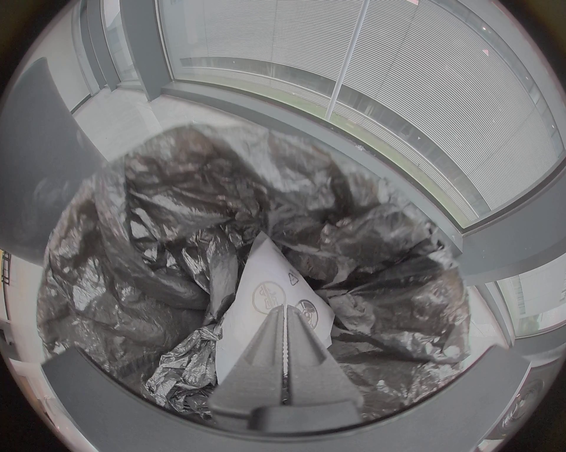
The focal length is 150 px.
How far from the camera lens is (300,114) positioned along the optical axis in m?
0.378

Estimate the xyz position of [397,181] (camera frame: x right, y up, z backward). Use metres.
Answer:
(0.293, 0.117, -0.324)

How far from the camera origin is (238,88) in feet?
1.374

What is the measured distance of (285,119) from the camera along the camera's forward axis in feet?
1.200

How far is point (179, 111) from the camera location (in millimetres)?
437

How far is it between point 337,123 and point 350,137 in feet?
0.179

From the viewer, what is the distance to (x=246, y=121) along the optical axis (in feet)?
1.366

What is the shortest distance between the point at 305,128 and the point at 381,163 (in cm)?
21.7

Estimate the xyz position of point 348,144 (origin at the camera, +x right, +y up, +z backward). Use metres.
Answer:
(0.172, 0.212, -0.347)

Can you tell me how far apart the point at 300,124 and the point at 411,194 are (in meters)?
0.342

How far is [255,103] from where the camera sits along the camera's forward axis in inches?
15.33

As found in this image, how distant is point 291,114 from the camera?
1.230ft

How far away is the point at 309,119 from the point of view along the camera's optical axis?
0.372 meters

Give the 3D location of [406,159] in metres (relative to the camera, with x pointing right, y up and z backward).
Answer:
(0.331, 0.180, -0.316)

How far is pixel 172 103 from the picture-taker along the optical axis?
46.5 centimetres

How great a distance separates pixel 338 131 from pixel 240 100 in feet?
1.055
